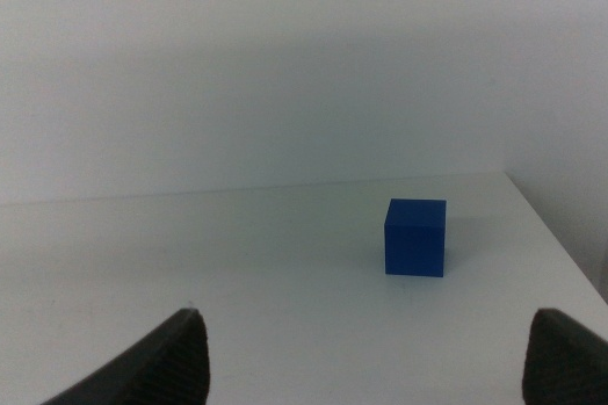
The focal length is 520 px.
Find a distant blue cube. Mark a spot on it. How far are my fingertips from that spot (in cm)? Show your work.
Where the fingertips would meet: pixel (363, 353), depth ≈ 11.9 cm
Distant blue cube: pixel (415, 237), depth ≈ 44.1 cm
Forward = object depth − fingertip depth = 44.1 − 11.9 = 32.2 cm
Right of the fingertips ≈ 6.4 cm
Down from the fingertips ≈ -1.0 cm
Distance = √(forward² + right² + down²) = √(32.2² + 6.4² + (-1.0)²) = 32.8 cm
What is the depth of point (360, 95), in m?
0.608
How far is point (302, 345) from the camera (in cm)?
39.0
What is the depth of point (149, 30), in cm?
57.0
